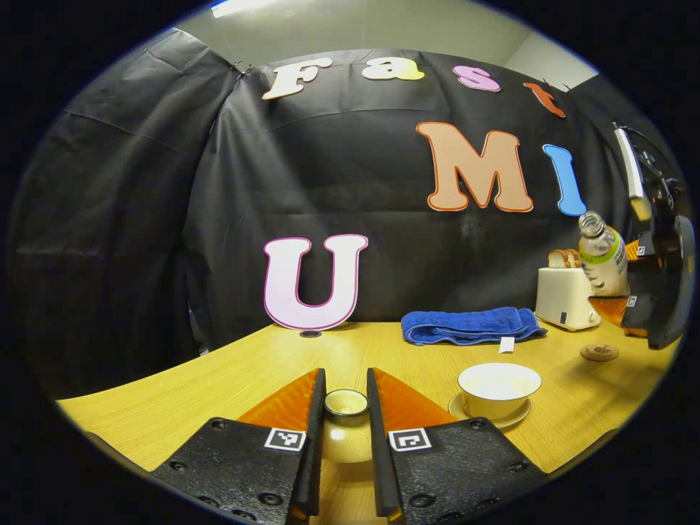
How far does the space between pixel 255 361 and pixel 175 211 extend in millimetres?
551

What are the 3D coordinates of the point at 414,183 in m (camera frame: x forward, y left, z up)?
(0.617, -0.185, 0.257)

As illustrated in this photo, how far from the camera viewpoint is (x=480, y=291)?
599 millimetres

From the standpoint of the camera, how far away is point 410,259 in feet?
2.085

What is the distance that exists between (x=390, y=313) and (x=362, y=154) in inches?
21.64

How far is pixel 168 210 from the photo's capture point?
516 mm

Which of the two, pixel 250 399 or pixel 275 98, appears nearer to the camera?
pixel 250 399

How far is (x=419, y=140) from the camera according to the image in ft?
2.005

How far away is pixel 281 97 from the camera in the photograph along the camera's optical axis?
2.341ft

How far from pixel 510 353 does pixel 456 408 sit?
0.778 ft

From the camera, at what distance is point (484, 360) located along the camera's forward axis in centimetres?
31.8

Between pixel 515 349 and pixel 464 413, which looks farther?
pixel 515 349

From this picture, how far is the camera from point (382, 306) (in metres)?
0.653

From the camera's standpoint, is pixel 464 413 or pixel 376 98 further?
pixel 376 98

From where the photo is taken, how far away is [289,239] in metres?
0.674

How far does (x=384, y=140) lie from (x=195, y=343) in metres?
0.926

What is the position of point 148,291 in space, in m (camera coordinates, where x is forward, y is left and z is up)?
(0.440, 0.529, -0.084)

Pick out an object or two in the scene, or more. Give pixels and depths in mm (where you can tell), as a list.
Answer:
- round cork coaster (599, 352)
- wooden table (232, 379): 261 mm
- white toaster (564, 295)
- white teacup (499, 386)
- folded blue towel (472, 324): 456 mm
- small round teacup lid (345, 437): 97 mm
